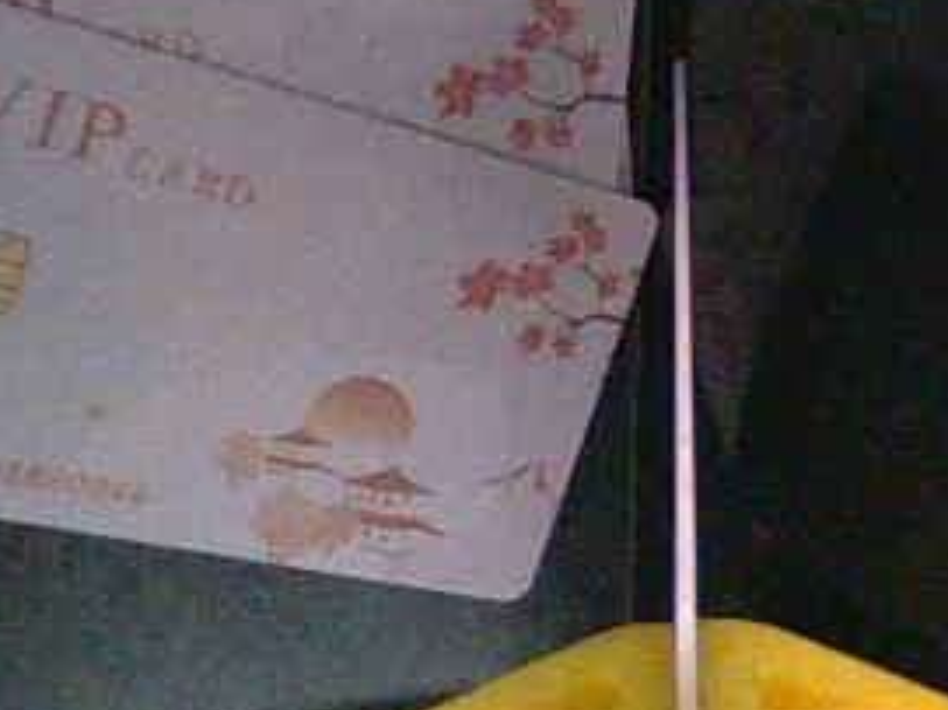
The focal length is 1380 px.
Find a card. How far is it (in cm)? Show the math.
Position in the image: (327, 330)
Opposite edges: (153, 541), (289, 96)
Span in the image = sqrt((289 - 153)^2 + (541 - 96)^2) = 465 px
True span ≈ 5.3 cm
Distance = focal length * true span / span in the image = 1380 * 5.3 / 465 = 15.7 cm
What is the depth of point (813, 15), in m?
0.14
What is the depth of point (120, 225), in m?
0.15
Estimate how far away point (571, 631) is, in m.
0.18
